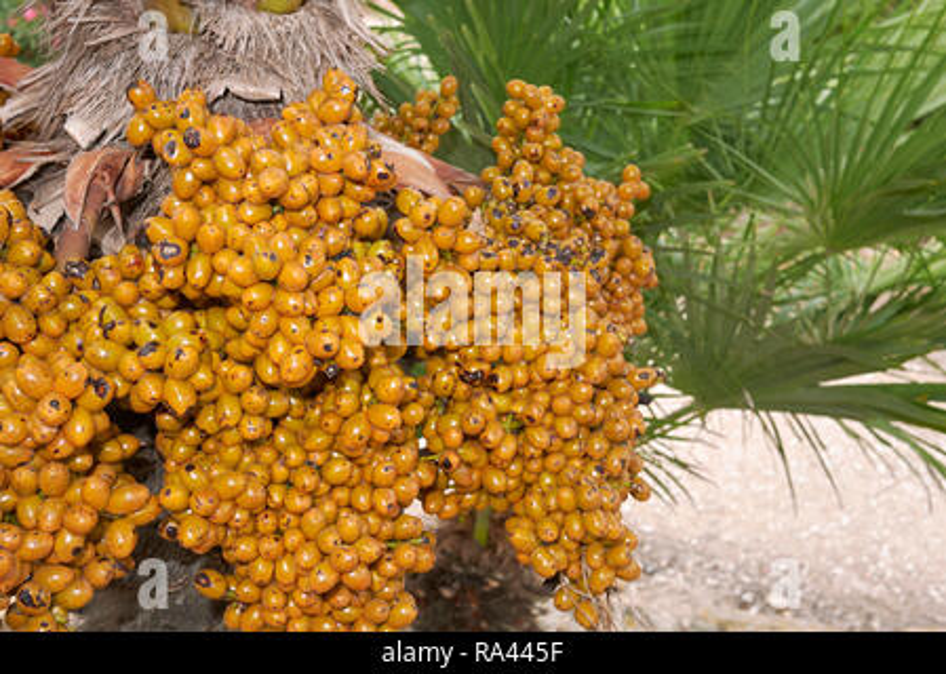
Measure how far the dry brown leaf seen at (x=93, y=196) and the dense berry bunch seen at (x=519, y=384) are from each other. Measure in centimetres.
approx. 26.4cm

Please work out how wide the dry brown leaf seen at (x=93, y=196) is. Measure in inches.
approx. 1.4in

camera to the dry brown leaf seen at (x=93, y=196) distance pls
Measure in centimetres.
approx. 61.9cm

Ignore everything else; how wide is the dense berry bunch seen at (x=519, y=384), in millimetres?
approx. 139mm

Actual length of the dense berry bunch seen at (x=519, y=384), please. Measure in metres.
approx. 0.315m

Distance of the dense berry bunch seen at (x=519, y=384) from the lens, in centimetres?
approx. 65.3cm

